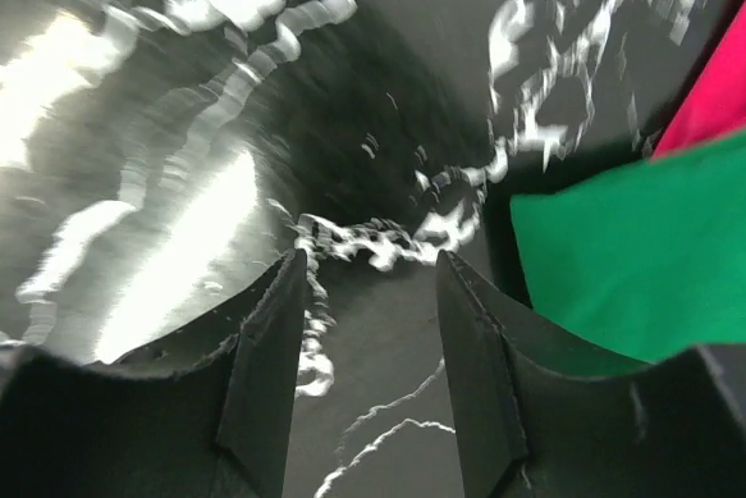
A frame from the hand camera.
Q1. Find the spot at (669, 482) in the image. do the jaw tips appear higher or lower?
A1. higher

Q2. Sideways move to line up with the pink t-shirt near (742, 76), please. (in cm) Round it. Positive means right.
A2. 13

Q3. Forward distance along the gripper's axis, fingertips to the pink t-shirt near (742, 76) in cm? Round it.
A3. 6

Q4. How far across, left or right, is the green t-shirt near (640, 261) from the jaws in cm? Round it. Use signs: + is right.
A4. 9

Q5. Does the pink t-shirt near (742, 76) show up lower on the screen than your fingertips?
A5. no

